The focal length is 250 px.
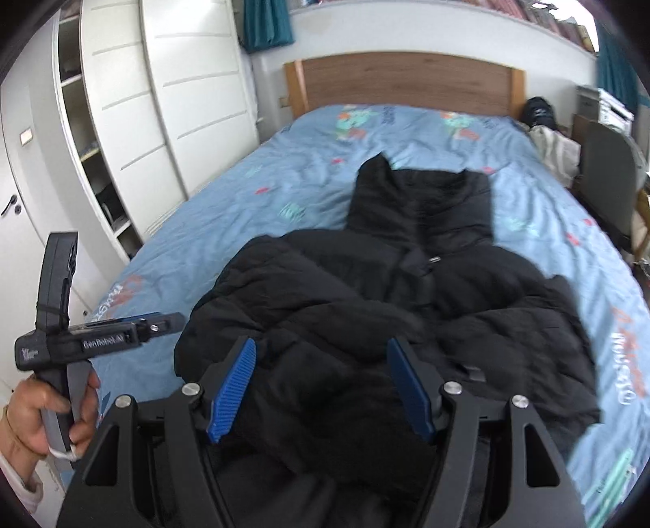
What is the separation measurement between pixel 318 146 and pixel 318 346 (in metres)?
0.996

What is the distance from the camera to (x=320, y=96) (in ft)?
4.389

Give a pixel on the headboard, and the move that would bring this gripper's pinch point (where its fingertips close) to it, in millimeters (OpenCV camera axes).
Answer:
[406,81], offset (509, -1178, 967)

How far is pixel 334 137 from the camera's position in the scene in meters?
1.054

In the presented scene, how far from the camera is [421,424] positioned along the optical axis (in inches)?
2.58

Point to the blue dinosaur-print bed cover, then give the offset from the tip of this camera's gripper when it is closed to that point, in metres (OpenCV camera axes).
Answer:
(260, 211), offset (-0.150, -0.189, 0.463)

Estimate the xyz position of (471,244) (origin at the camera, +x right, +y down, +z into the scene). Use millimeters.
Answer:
(242, -48, 349)

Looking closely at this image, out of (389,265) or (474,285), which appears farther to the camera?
(389,265)

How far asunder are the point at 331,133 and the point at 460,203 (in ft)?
3.086

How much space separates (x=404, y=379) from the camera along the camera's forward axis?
0.088 metres

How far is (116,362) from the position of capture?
32.5 centimetres

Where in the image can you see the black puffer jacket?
(389, 308)

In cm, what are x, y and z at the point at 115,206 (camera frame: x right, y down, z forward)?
(-90.0, -29.6, 79.6)

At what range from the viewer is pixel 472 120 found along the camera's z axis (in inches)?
36.70

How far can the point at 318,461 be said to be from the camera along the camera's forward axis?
0.159 metres

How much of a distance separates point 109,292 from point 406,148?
111.4cm

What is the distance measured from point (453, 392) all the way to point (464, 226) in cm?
36.9

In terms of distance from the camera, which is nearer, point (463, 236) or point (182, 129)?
point (463, 236)

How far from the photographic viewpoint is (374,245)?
1.213 ft

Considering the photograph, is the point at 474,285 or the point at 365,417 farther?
the point at 474,285
